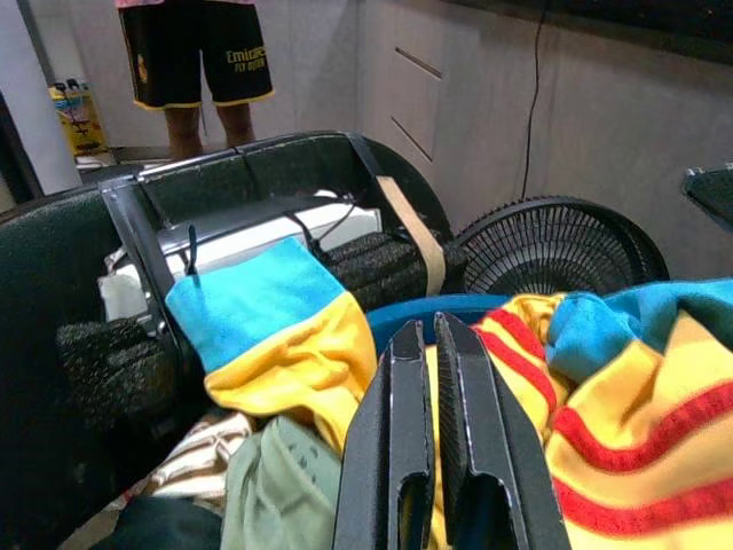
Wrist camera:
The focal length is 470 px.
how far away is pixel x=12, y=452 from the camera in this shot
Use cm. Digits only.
25.8

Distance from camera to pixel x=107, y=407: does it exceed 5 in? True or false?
true

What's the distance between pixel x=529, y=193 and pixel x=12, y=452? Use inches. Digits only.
34.7

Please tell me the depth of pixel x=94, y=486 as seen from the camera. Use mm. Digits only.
286

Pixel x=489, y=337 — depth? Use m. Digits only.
0.243

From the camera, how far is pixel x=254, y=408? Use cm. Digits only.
22.1

